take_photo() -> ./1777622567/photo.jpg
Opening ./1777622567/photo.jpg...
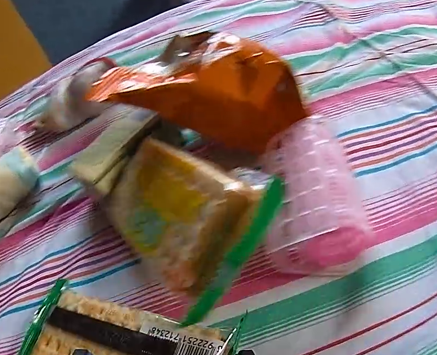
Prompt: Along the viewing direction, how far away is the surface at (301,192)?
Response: roughly 132 millimeters

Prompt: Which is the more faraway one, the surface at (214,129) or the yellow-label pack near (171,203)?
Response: the surface at (214,129)

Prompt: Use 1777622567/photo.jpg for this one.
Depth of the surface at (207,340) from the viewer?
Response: roughly 106 millimeters

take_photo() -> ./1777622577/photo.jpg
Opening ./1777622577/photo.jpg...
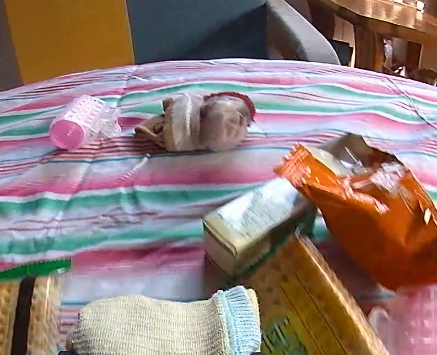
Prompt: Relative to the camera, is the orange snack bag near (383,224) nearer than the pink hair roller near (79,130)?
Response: yes

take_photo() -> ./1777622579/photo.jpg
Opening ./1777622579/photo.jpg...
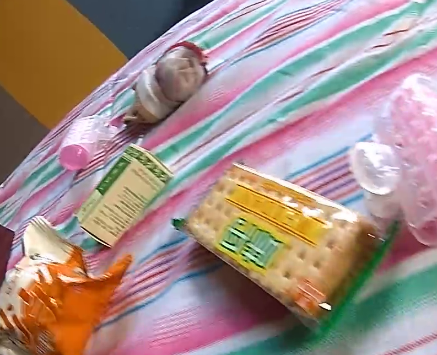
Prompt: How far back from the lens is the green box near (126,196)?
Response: roughly 230 millimeters

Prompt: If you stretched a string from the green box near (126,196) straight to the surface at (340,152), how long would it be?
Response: roughly 143 millimeters

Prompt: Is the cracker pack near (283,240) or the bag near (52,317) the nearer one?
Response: the cracker pack

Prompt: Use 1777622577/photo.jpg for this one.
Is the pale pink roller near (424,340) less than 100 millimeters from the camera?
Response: no

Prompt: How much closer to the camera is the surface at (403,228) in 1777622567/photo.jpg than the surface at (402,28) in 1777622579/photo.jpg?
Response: 61 millimeters

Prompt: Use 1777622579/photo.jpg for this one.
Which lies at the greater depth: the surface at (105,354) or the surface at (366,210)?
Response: the surface at (105,354)

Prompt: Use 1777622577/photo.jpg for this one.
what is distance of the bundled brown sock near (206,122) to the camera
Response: roughly 271 millimeters

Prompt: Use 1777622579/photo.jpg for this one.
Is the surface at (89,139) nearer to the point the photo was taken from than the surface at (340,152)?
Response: no

